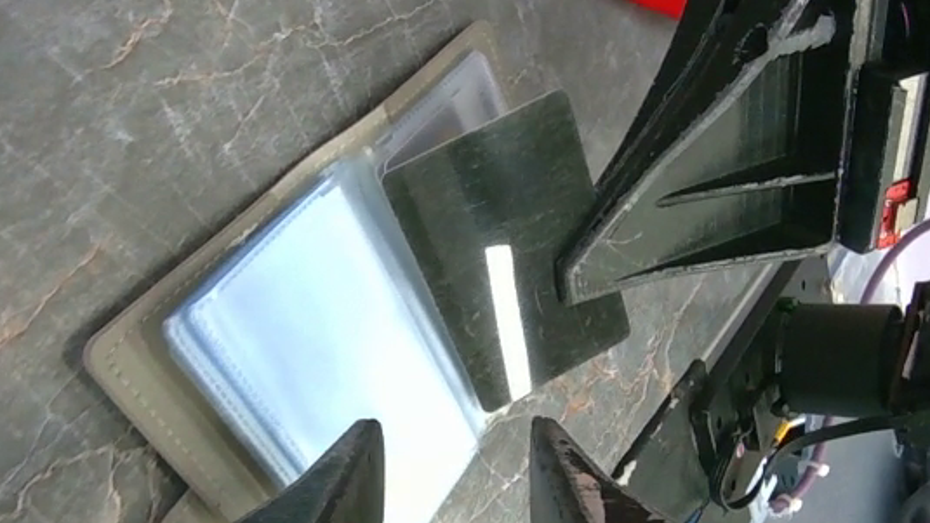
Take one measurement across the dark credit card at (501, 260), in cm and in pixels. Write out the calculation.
True size ≈ 4.8 cm
Opposite edges: (429, 294), (582, 224)
Apparent size = √((582 − 429)² + (294 − 224)²) = 168 px
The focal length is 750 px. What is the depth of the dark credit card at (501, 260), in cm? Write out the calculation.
Distance from the camera = focal length × true size ÷ apparent size = 750 × 4.8 ÷ 168 = 21.4 cm
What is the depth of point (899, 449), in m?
0.69
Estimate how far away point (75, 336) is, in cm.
15.1
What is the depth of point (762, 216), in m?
0.22
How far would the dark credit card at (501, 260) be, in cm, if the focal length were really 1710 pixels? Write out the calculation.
Distance from the camera = focal length × true size ÷ apparent size = 1710 × 4.8 ÷ 168 = 48.9 cm
